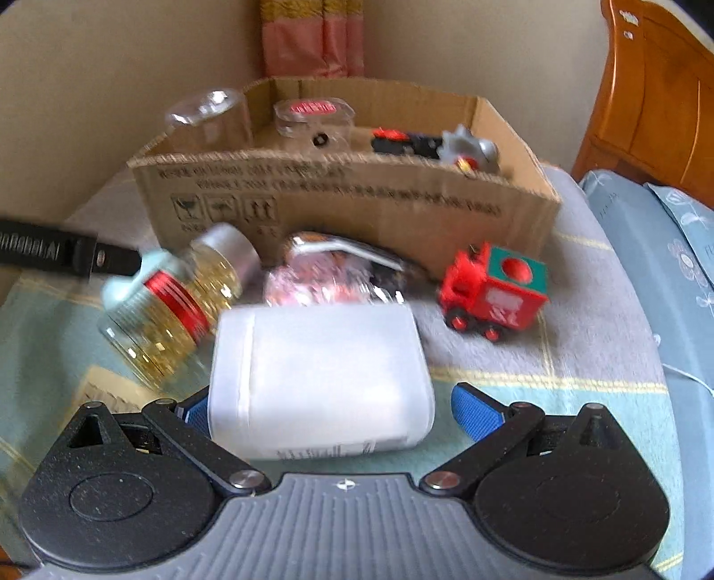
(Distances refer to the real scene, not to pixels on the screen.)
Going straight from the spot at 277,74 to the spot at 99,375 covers 75 centimetres.
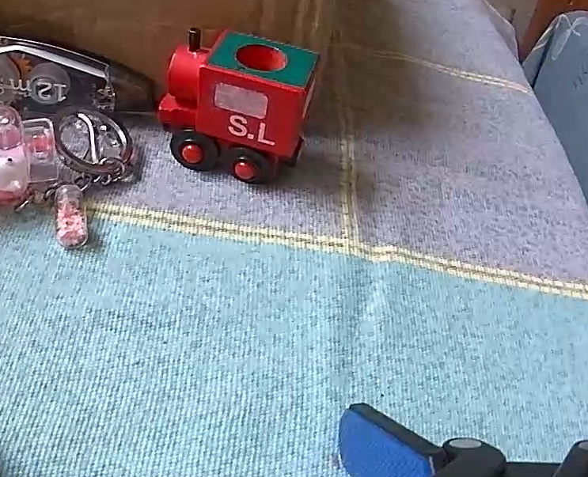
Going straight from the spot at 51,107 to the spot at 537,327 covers 20 centimetres.
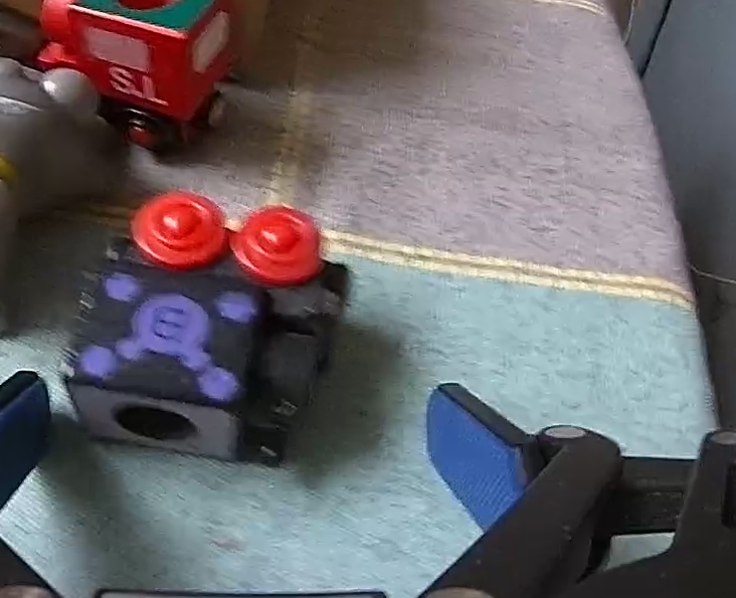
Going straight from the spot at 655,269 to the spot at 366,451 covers 10 centimetres.
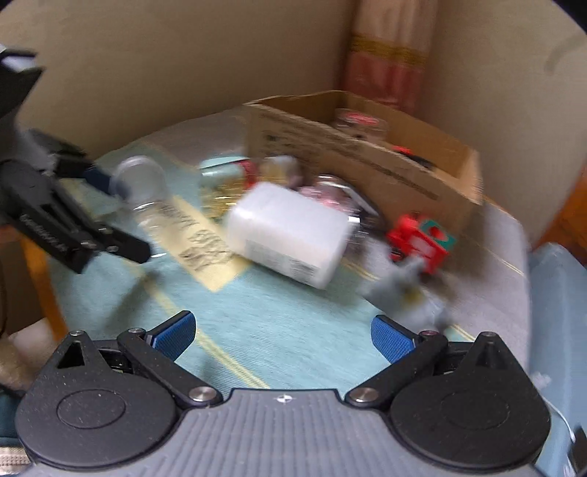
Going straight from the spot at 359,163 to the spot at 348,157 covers 1 centimetre.
